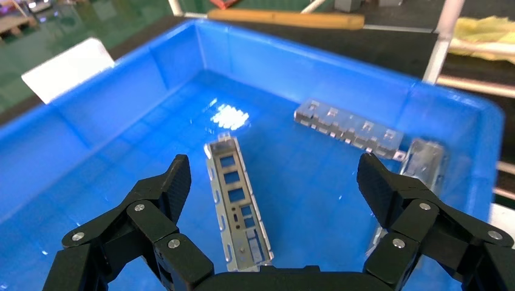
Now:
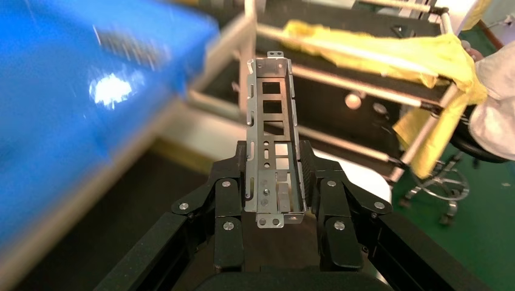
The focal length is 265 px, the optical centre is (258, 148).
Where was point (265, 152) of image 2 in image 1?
moved
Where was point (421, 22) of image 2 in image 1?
out of view
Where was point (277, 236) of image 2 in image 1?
out of view
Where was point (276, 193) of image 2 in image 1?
moved
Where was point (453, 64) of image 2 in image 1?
out of view
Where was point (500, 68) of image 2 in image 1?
out of view
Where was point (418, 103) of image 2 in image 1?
out of view
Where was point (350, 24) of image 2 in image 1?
out of view
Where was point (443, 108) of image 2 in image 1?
out of view
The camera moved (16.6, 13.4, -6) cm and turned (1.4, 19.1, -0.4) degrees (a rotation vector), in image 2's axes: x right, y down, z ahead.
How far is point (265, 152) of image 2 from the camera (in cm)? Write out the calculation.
Match in image 1: it moved, so can't triangulate
Depth by eye ≈ 15.7 cm
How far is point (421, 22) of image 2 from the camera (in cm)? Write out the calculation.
Match in image 1: out of view, so can't triangulate
Depth by eye ≈ 121.5 cm
